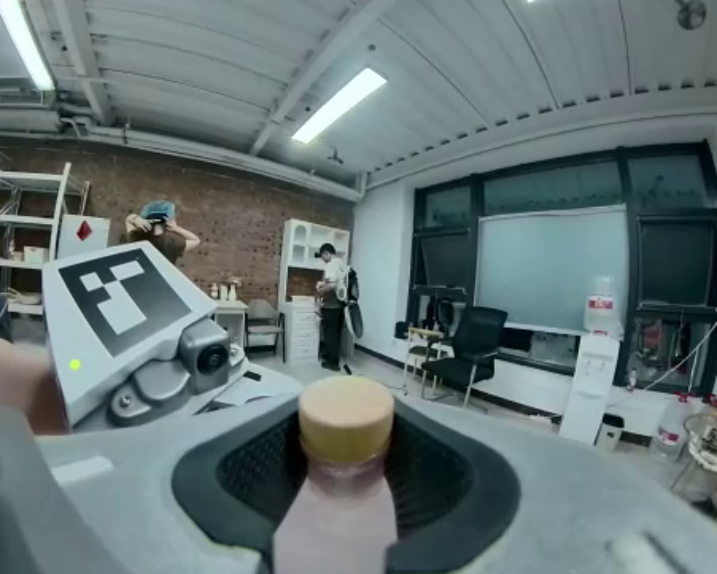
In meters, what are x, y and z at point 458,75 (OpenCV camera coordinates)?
(0.828, -1.707, 1.469)

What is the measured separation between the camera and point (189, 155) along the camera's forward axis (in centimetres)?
221.5

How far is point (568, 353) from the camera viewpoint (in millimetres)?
1889

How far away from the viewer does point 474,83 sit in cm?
151.8

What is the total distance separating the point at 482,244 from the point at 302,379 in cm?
255.6

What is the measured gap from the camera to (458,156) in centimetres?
241.7

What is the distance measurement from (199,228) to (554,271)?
13.118ft

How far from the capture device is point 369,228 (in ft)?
11.989

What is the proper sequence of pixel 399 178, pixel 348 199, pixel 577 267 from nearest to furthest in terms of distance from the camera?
pixel 577 267, pixel 399 178, pixel 348 199

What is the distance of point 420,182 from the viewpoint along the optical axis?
3110 millimetres

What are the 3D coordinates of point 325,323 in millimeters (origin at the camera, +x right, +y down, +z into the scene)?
(-410, 452, 2917)

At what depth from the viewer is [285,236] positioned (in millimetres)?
3160

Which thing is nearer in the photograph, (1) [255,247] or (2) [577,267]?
(2) [577,267]

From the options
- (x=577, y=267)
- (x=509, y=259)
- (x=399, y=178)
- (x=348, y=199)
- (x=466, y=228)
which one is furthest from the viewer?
(x=348, y=199)

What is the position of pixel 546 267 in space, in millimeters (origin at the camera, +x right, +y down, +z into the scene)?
(1918, -177, 2097)

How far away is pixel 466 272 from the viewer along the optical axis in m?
2.710

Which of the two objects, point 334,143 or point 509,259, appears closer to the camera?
point 509,259

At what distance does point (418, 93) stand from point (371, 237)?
84.15 inches

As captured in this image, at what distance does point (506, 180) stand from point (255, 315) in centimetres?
352.1

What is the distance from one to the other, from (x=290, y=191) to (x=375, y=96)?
1854mm

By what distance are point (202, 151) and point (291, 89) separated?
4.600 feet

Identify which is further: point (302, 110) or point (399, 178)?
point (399, 178)

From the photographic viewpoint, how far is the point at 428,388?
95.14 inches
